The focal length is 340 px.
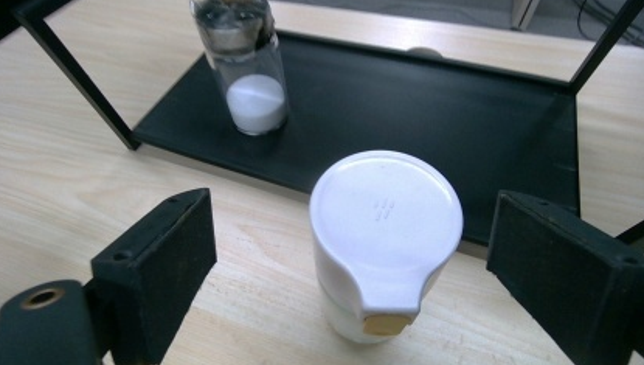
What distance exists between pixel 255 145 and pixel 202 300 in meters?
0.141

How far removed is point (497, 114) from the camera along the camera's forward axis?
0.316 metres

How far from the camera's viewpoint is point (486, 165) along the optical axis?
285 mm

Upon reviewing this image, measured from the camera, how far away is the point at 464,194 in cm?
27.1

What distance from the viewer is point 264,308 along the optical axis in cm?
23.8

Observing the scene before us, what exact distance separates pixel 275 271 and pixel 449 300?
12.6 cm

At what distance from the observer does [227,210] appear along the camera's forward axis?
0.285m

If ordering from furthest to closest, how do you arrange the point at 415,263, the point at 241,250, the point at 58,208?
1. the point at 58,208
2. the point at 241,250
3. the point at 415,263

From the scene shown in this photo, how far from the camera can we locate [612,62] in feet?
1.216

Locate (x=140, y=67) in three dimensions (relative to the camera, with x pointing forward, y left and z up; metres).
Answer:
(0.405, 0.221, 0.140)

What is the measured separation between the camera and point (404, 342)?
0.727 ft

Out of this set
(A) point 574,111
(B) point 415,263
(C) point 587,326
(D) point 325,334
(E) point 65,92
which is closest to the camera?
(C) point 587,326

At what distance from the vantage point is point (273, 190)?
11.61 inches

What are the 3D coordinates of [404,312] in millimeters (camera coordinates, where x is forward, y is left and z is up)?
(110, -27, -43)

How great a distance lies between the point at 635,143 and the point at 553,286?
0.332 metres

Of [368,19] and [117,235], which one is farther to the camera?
[368,19]

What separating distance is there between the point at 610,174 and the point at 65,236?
1.524 feet

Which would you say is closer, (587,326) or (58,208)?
(587,326)

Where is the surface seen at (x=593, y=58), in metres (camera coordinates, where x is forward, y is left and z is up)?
(0.297, -0.239, 0.109)

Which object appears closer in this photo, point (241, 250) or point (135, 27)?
point (241, 250)

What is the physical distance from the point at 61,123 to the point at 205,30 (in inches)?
9.26

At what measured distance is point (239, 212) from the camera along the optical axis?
28.3 centimetres

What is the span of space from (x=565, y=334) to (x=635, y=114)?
14.55 inches
